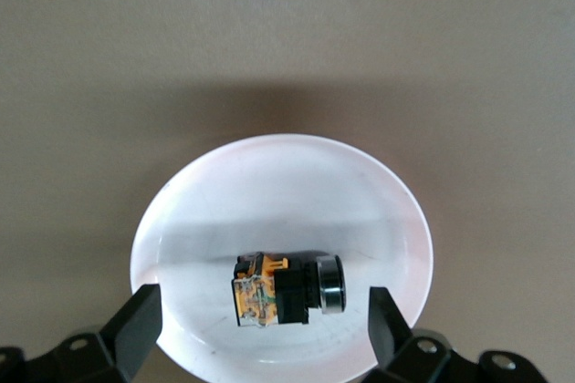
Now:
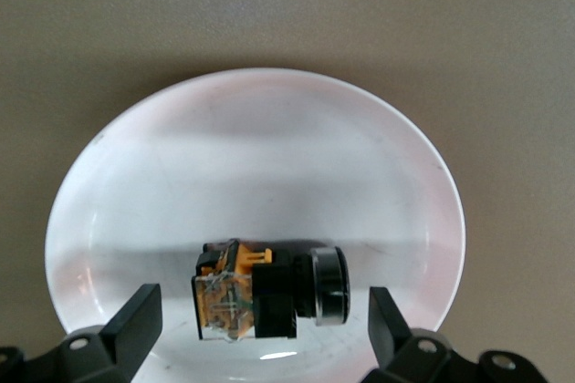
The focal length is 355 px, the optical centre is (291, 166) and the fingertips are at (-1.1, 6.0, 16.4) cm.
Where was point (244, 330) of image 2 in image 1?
[270, 318]
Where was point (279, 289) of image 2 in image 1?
[294, 287]
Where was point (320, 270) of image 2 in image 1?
[323, 273]
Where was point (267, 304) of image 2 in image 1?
[286, 298]
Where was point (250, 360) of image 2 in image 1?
[276, 345]
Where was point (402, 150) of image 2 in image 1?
[379, 182]
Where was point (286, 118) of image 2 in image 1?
[293, 163]
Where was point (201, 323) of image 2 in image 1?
[238, 313]
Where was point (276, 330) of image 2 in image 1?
[293, 318]
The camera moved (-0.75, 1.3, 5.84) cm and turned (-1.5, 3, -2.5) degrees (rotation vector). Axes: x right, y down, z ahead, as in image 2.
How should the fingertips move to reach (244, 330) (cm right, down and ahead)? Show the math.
In image 1: (270, 318)
Lens distortion: small
Corrected for the turn = (270, 318) rotated by (1.5, -3, 2.5) degrees = (245, 306)
Shift in y = 306 − 330 = -24 px
Pixels from centre = 306 − 166 = 140 px
Depth = (focal length × move down − pixels from centre × move ahead) / shift = (355 × 1.3 − 140 × 5.84) / (-24) = (461.5 − 817.6) / (-24) = -356.1 / (-24) = 14.8 cm
Right of the camera = (x − centre x) × depth / focal length = (244 − 291) × 14.8 / 355 = -2.0 cm
Down from the camera = (y − centre y) × depth / focal length = (330 − 166) × 14.8 / 355 = 6.8 cm
Offset = (right, down, depth) − fingertips = (-2.0, 6.8, 14.8) − (-1.1, 6.0, 16.4) = (-0.9, 0.8, -1.6) cm
Between the fingers? yes
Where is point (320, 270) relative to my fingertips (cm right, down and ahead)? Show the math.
In image 1: (323, 273)
Lens distortion: small
Corrected for the turn = (323, 273) rotated by (1.5, -3, 2.5) degrees = (300, 264)
Shift in x = 300 − 320 = -20 px
Pixels from centre = 300 − 291 = 9 px
Depth = (focal length × move right − pixels from centre × move ahead) / shift = (355 × (-0.75) − 9 × 5.84) / (-20) = (-266.25 − 52.56) / (-20) = -318.81 / (-20) = 15.9 cm
Right of the camera = (x − centre x) × depth / focal length = (320 − 291) × 15.9 / 355 = 1.3 cm
Down from the camera = (y − centre y) × depth / focal length = (270 − 166) × 15.9 / 355 = 4.7 cm
Offset = (right, down, depth) − fingertips = (1.3, 4.7, 15.9) − (-1.1, 6.0, 16.4) = (2.4, -1.3, -0.5) cm
Between the fingers? maybe
